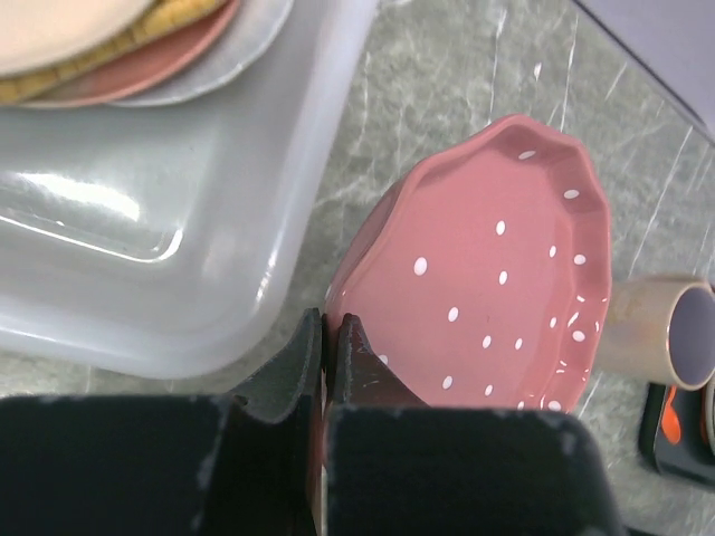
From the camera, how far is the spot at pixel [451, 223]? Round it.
The spot at pixel [451, 223] is at a depth of 0.16 metres.
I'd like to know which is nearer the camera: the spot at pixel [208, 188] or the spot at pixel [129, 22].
In the comparison between the spot at pixel [208, 188] and the spot at pixel [129, 22], the closer to the camera is the spot at pixel [129, 22].
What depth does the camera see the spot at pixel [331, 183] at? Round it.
The spot at pixel [331, 183] lies at roughly 0.33 metres from the camera.
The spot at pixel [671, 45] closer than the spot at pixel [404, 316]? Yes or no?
no
